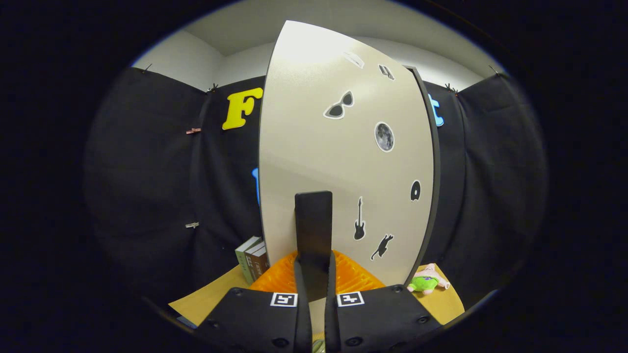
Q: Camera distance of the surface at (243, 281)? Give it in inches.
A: About 18.2 inches
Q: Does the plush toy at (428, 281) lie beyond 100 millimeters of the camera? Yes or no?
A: Yes
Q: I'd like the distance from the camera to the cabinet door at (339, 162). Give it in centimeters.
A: About 17.5 centimeters
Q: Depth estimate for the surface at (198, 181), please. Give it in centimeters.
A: About 79.3 centimeters
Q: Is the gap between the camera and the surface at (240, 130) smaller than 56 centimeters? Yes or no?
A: No
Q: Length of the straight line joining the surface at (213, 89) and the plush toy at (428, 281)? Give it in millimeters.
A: About 1691 millimeters
